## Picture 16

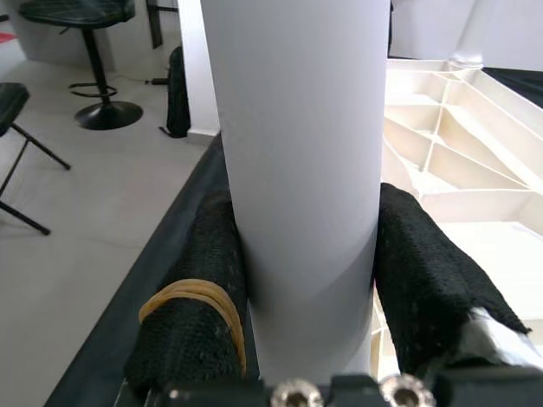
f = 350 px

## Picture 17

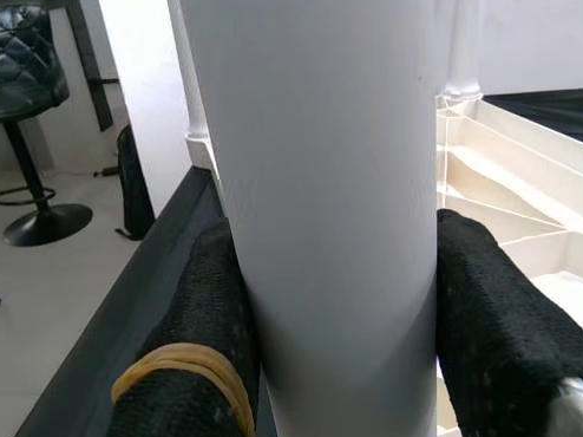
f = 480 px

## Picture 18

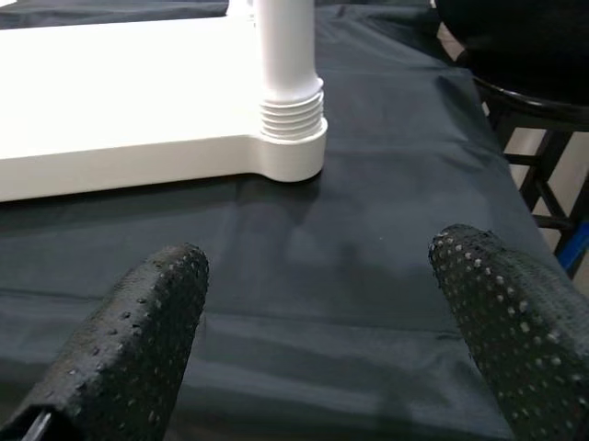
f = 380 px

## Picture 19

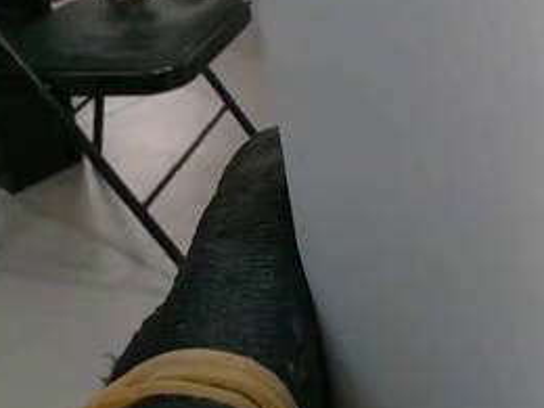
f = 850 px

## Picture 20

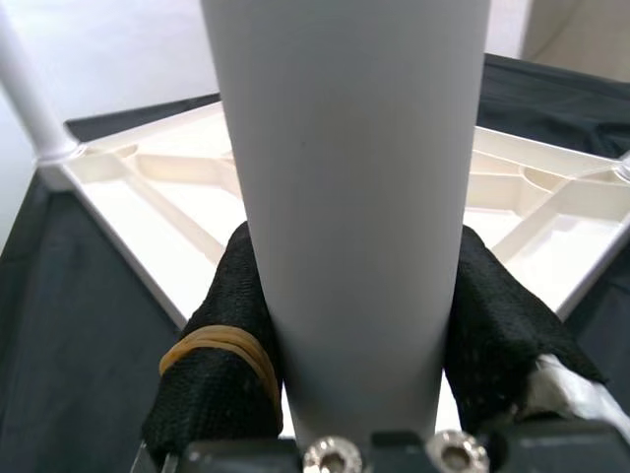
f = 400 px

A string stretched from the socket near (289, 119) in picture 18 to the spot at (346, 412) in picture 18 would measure 187 mm.
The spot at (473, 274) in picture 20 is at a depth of 67 mm.
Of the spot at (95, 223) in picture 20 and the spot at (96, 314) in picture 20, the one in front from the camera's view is the spot at (96, 314) in picture 20.
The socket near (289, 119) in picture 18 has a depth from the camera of 264 mm.
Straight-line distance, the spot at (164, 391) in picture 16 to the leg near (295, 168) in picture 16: 45 mm.
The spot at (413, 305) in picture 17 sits 74 mm from the camera.
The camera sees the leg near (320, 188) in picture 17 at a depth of 64 mm.
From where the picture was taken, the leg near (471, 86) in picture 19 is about 54 mm away.
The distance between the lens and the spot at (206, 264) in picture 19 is 72 mm.
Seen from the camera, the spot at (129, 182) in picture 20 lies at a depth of 361 mm.
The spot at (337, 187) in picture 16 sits 66 mm from the camera.
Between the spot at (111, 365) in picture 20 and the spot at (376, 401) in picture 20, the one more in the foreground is the spot at (376, 401) in picture 20.
